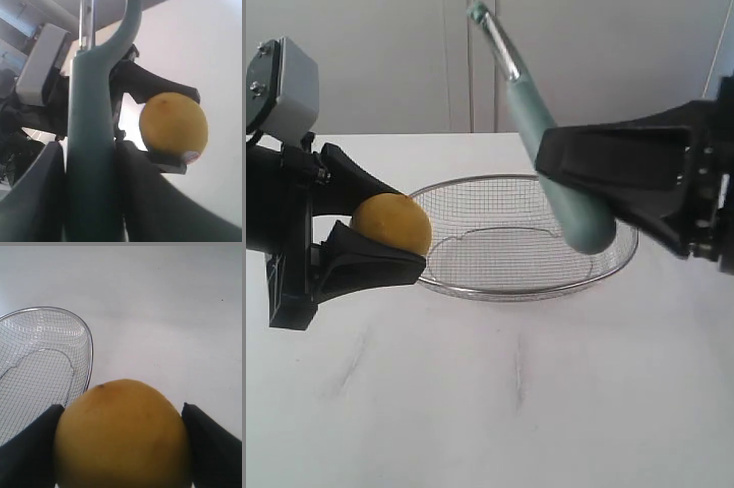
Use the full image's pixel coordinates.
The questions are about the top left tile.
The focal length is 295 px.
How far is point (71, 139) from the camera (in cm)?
10.6
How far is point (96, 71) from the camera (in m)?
0.122
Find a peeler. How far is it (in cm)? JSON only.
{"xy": [92, 134], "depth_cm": 10.5}
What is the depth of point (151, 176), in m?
0.086
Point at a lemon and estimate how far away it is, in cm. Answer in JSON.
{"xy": [174, 124], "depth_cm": 23.5}
